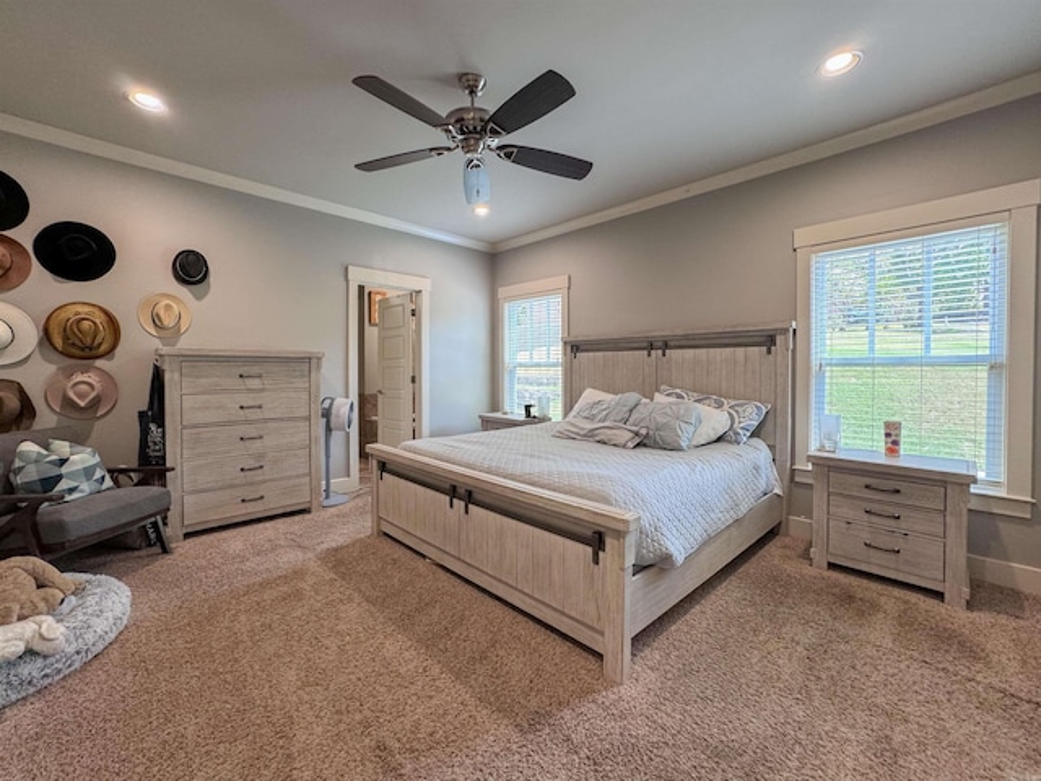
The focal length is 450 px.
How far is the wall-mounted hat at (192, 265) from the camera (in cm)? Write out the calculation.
Opposite edges: (171, 268), (209, 268)
Physical size: about 29.3 cm
Size in pixels = 209 - 171 = 38 px
Distance from the camera = focal length * physical size / size in pixels = 450 * 29.3 / 38 = 347.0 cm
